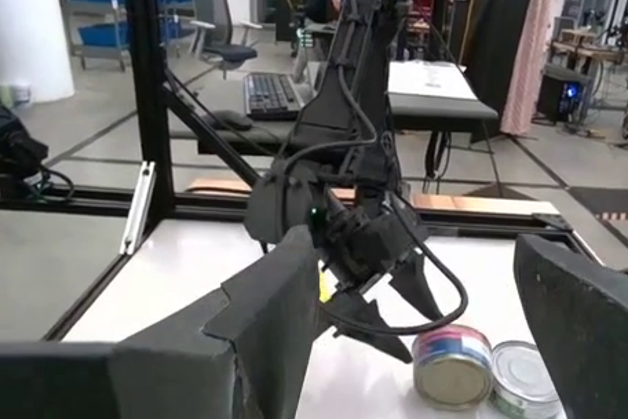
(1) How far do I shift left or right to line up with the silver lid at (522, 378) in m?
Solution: right by 0.142 metres
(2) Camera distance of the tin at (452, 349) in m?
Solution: approx. 0.452 metres
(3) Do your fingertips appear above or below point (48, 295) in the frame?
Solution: above
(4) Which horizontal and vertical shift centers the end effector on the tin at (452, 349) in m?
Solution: right by 0.062 metres, down by 0.271 metres
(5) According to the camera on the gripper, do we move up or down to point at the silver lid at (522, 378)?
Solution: down
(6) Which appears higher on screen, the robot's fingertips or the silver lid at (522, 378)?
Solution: the robot's fingertips
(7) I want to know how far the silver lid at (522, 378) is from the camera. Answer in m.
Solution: approx. 0.476 metres
